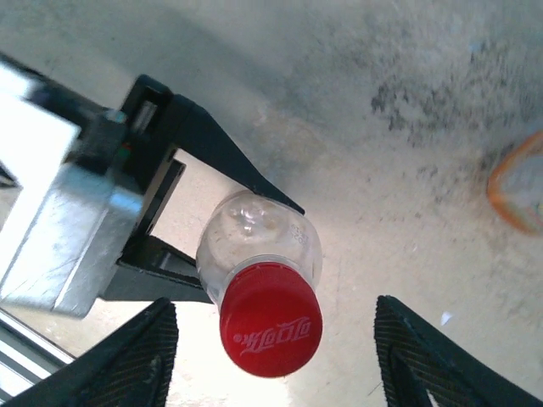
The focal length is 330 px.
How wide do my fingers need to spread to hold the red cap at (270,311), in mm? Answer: about 30 millimetres
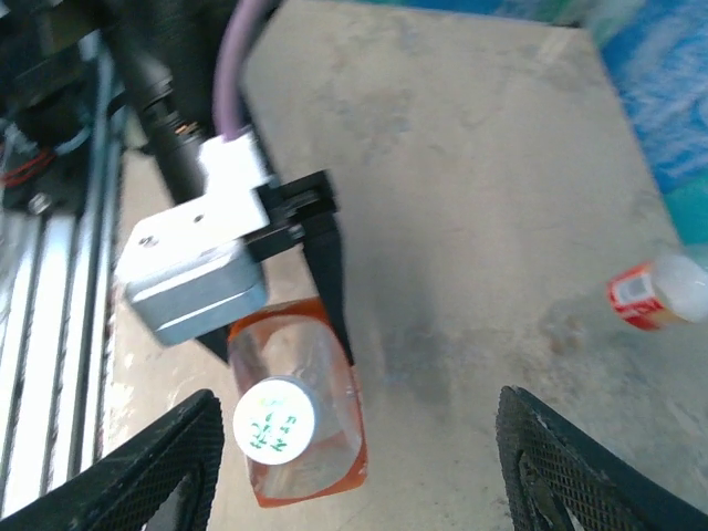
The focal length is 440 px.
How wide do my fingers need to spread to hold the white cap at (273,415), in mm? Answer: about 28 millimetres
